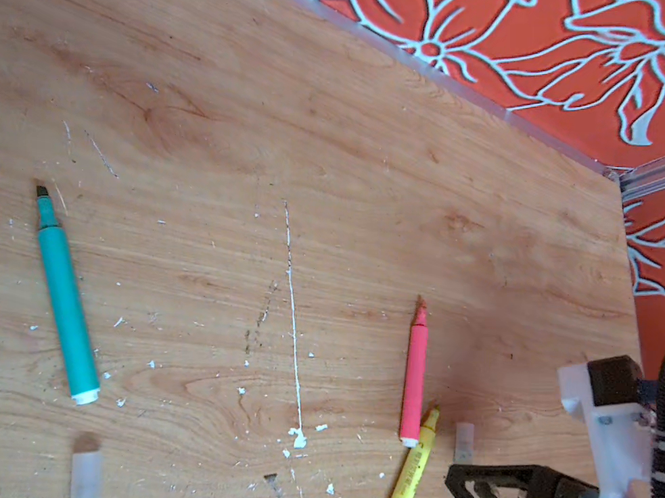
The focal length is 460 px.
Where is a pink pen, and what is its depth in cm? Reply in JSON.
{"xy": [413, 388], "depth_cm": 39.8}
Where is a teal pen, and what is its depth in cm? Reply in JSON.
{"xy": [57, 258], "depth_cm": 26.8}
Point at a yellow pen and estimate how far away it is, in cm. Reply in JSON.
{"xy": [404, 492], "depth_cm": 37.2}
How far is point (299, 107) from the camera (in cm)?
40.0
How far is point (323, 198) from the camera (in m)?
0.397
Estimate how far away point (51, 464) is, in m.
0.258
